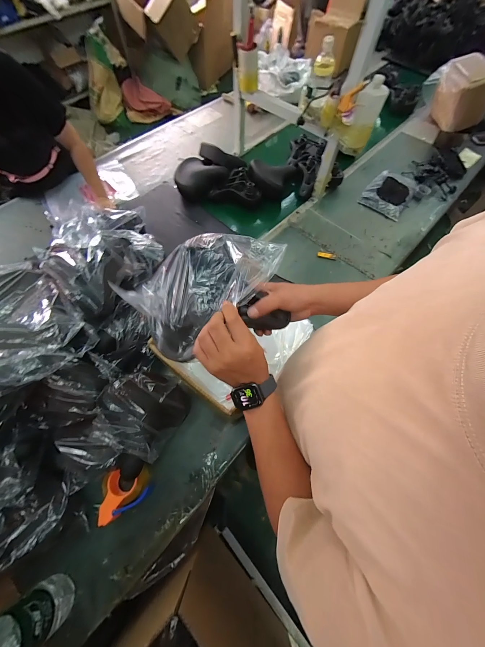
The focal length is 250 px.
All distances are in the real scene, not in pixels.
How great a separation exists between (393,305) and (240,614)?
0.835 meters

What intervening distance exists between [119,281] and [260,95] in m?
1.037

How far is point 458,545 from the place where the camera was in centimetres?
13.7

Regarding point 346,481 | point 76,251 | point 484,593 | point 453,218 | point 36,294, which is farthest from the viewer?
point 453,218

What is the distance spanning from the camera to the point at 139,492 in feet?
2.218

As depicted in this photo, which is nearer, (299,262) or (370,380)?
(370,380)

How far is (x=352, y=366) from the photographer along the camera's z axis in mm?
259

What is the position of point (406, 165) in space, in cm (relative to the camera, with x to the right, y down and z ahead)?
(87.6, -84.4, 130.9)

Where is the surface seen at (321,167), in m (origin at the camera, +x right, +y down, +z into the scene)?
(0.350, -0.689, 1.084)

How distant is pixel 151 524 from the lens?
2.194ft

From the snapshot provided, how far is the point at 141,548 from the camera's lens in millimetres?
636

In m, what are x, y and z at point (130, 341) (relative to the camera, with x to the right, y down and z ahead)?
(-0.331, 0.052, 0.727)

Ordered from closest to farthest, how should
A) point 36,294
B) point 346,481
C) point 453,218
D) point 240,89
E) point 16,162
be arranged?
point 346,481 → point 36,294 → point 16,162 → point 240,89 → point 453,218

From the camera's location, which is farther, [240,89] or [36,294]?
[240,89]

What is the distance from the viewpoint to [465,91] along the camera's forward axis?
1250 mm

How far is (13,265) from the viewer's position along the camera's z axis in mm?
897

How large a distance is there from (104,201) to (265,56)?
1.352 metres

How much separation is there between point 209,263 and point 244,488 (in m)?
1.286

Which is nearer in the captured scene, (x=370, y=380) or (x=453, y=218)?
(x=370, y=380)

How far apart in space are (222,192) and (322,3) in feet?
5.914

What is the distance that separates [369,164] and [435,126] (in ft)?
1.920

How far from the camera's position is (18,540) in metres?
0.547

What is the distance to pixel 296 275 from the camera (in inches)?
41.02
